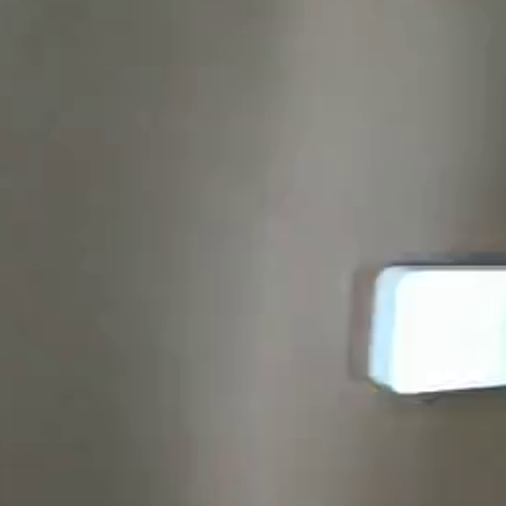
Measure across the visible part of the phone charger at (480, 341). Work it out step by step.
Physical size ≈ 8.7 cm
Edge pixels: (480, 268), (480, 386)
Size in pixels = 386 − 268 = 118 px
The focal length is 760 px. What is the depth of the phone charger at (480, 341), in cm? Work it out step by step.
Depth = focal length × physical size ÷ size in pixels = 760 × 8.7 ÷ 118 = 56.0 cm
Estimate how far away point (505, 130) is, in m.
0.557
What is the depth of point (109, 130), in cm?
44.5
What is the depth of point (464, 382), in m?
0.539
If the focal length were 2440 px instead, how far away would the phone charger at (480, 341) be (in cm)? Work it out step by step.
Depth = focal length × physical size ÷ size in pixels = 2440 × 8.7 ÷ 118 = 179.9 cm
